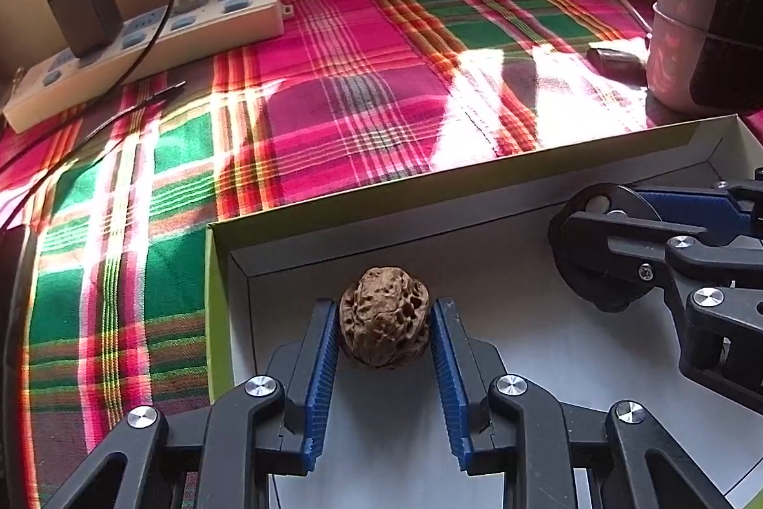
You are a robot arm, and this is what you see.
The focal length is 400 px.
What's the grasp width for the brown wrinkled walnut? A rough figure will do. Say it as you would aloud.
twenty-five millimetres
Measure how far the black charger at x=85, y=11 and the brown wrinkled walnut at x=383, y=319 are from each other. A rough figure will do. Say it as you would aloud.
two hundred ninety-three millimetres
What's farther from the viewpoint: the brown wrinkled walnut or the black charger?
the black charger
